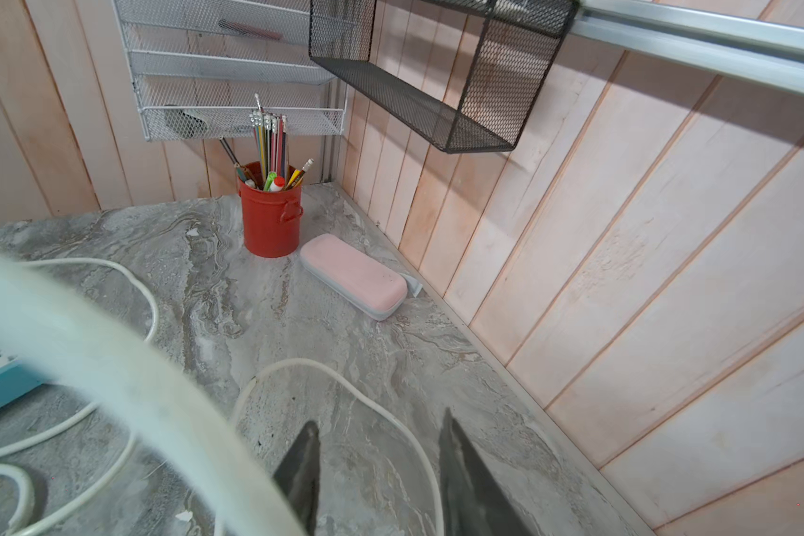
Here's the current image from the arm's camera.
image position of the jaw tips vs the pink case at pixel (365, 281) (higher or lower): Lower.
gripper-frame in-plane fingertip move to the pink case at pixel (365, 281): Left by 3.0 centimetres, down by 15.0 centimetres.
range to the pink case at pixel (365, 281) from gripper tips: 37.3 centimetres.
